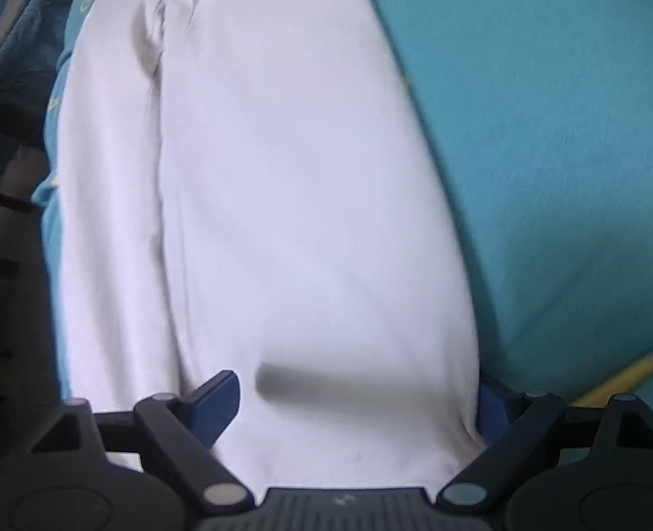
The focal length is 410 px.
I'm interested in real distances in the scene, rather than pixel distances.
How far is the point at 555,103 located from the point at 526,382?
4.71 inches

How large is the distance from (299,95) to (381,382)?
0.473 ft

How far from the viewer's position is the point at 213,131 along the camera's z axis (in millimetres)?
222

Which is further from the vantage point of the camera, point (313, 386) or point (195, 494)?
point (313, 386)

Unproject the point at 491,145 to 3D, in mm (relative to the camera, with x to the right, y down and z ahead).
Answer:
(69, -51, 158)

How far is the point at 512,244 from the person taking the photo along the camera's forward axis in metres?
0.149

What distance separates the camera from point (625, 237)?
12.9 centimetres

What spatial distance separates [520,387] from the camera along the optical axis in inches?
5.62

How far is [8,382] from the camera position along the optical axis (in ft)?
3.983

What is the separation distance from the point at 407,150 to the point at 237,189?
0.090 metres

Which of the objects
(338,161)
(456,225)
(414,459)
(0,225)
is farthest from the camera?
(0,225)

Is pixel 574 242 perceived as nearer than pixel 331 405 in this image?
Yes

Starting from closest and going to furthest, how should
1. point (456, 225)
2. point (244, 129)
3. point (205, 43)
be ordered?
point (456, 225)
point (244, 129)
point (205, 43)

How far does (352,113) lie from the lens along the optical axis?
7.17 inches

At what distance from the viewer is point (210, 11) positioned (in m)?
0.251

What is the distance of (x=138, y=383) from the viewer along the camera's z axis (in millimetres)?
216

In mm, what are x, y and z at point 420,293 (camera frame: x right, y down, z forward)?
(37, 11, 157)

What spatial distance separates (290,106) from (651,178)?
0.174m

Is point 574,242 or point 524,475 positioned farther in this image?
point 574,242

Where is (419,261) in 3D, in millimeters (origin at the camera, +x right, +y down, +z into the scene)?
(37, -2, 160)

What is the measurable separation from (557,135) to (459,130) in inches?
1.71

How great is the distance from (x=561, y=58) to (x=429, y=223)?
0.106 meters

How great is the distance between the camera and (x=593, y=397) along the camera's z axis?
126 millimetres
